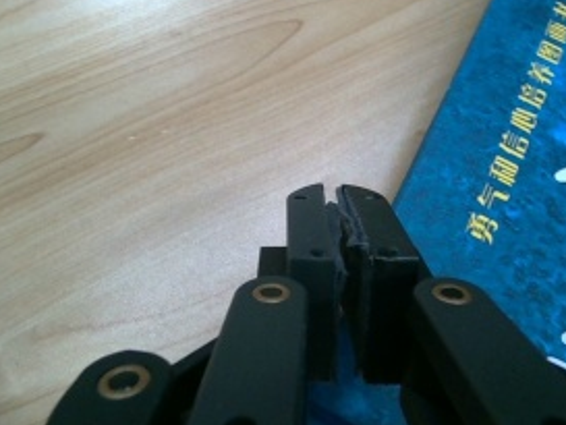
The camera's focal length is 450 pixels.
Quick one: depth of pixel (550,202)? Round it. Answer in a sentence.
That's 12 centimetres.
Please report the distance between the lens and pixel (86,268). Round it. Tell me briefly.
Depth: 13 centimetres.
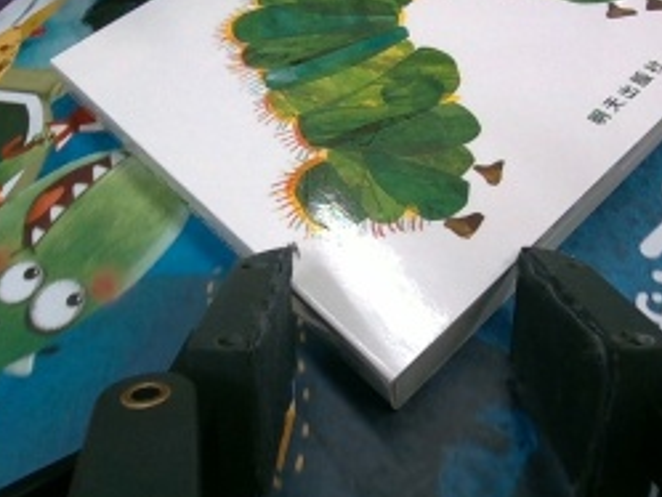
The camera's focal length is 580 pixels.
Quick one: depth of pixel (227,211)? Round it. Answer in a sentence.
That's 11 centimetres.
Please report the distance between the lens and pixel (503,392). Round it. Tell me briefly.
Depth: 10 centimetres.
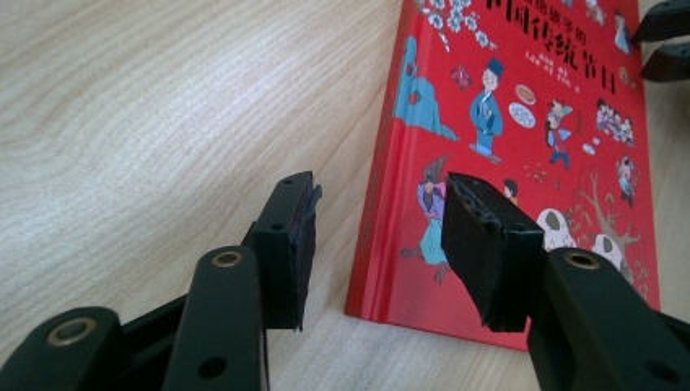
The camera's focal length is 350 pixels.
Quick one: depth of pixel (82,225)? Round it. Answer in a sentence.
That's 9 centimetres.
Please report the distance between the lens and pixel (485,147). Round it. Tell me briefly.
Depth: 15 centimetres.
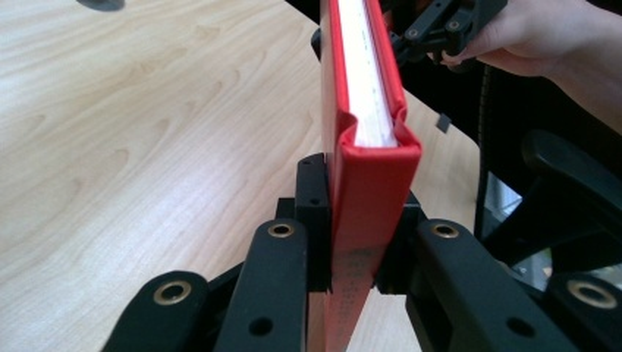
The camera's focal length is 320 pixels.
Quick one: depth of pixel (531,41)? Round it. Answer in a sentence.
That's 24 centimetres.
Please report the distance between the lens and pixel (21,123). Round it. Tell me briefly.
Depth: 24 centimetres.
